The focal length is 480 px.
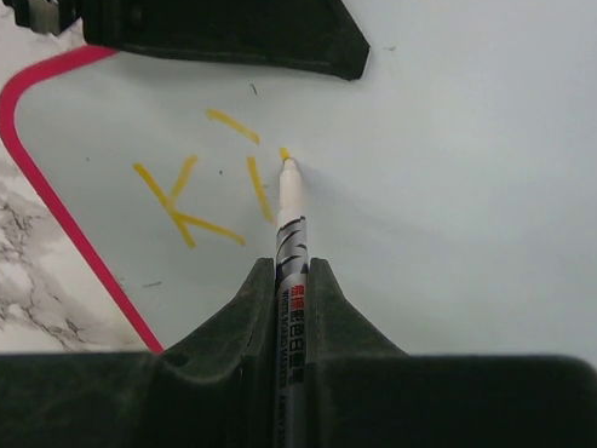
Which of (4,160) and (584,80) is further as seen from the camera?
(4,160)

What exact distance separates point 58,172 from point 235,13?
95mm

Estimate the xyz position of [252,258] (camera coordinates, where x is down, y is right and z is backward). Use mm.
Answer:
(15, -19, -204)

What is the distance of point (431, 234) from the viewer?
0.198m

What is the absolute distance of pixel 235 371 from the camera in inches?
2.87

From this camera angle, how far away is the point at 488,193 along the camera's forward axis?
0.618 feet

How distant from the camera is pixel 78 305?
374 millimetres

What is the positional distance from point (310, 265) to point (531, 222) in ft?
0.364

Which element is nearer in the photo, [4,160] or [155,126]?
[155,126]

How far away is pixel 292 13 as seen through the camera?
14.1 centimetres

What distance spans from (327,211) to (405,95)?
55 millimetres

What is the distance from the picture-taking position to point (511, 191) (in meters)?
0.188

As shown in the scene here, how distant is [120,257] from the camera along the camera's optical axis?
8.05 inches

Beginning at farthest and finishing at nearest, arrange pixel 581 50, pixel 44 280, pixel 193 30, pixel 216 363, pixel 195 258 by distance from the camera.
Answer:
pixel 44 280, pixel 195 258, pixel 581 50, pixel 193 30, pixel 216 363

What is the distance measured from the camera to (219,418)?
0.194 ft

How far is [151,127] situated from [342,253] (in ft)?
0.298

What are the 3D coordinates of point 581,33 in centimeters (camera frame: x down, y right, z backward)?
(-6.5, 9.7, -15.6)

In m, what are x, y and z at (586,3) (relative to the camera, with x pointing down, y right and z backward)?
(-0.074, 0.096, -0.151)

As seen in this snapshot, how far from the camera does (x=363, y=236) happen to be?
0.198 meters

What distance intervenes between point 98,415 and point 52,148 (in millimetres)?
167

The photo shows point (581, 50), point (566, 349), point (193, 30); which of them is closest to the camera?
point (193, 30)

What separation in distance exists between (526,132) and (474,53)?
3.8 centimetres
